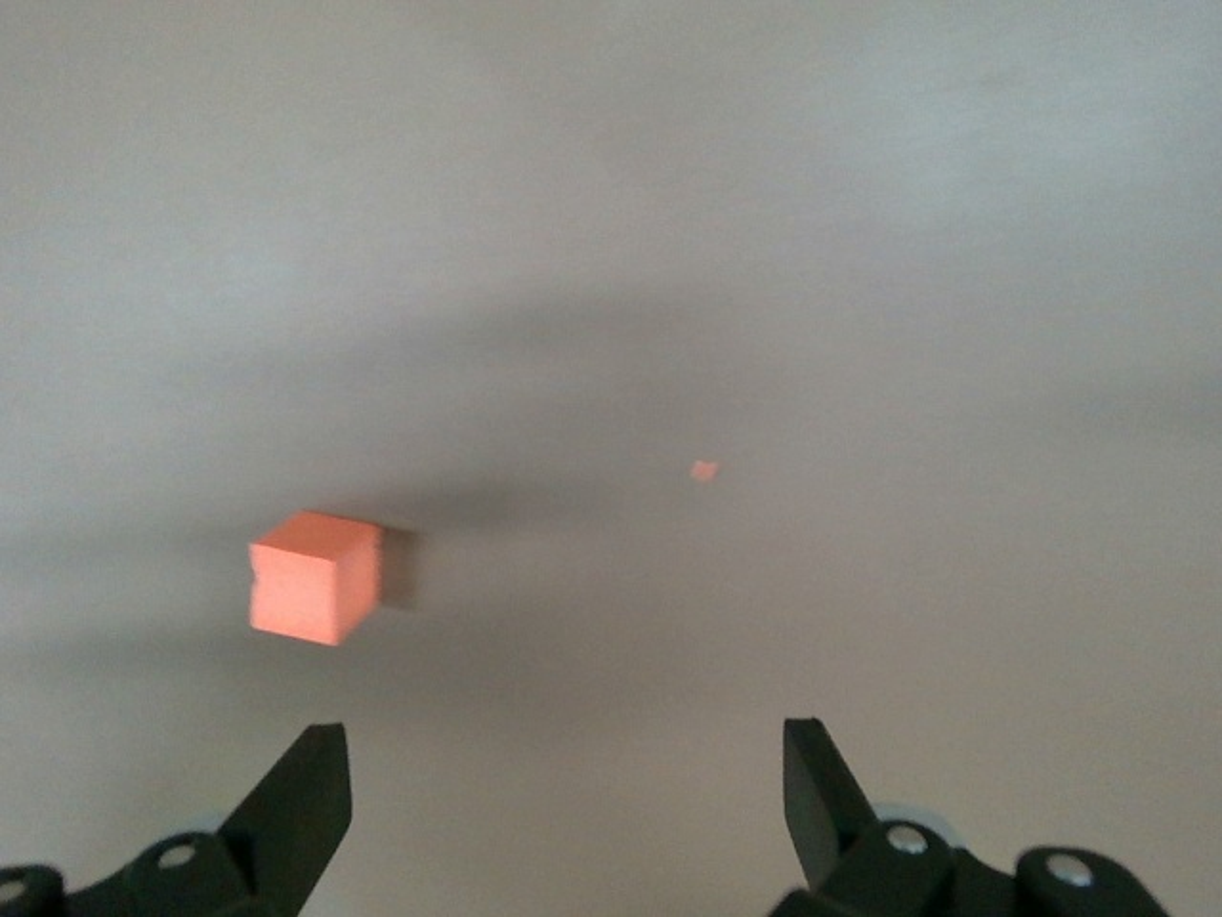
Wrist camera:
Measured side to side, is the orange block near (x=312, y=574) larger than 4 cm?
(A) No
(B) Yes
B
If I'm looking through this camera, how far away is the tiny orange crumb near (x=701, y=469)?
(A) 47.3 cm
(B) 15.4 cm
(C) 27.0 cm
A
